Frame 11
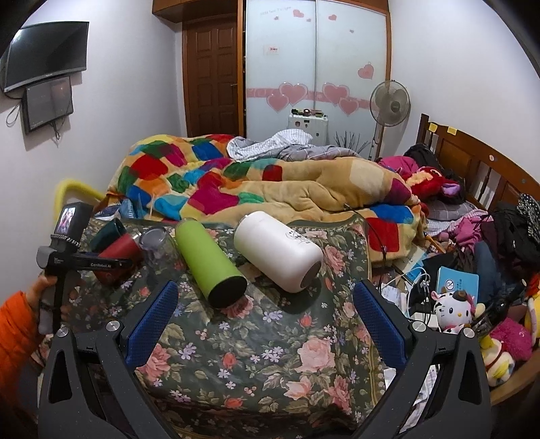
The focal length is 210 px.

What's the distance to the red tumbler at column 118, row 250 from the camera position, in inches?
approx. 12.9 inches
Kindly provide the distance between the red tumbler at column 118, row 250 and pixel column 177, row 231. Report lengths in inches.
approx. 5.1 inches
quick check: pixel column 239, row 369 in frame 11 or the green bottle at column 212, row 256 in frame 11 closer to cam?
pixel column 239, row 369 in frame 11
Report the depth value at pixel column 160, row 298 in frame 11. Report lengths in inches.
approx. 3.6 inches
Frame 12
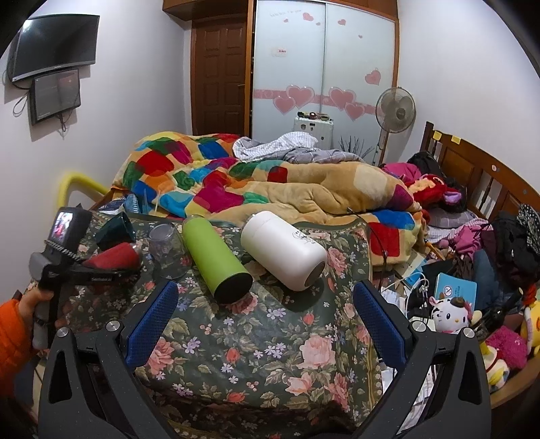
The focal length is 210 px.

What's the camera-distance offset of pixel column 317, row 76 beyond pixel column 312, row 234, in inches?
approx. 46.3 inches
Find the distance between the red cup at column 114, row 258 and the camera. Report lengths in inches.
approx. 11.2 inches
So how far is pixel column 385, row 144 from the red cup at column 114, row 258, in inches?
approx. 96.2 inches
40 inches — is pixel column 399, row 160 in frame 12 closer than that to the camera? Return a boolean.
false
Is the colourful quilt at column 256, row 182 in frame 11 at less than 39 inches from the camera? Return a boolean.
true
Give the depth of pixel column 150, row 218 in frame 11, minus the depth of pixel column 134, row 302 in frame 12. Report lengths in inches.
13.8 inches
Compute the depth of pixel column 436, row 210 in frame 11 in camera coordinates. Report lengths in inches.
approx. 29.6 inches
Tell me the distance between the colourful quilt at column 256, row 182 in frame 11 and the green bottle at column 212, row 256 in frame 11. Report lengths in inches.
approx. 20.5 inches
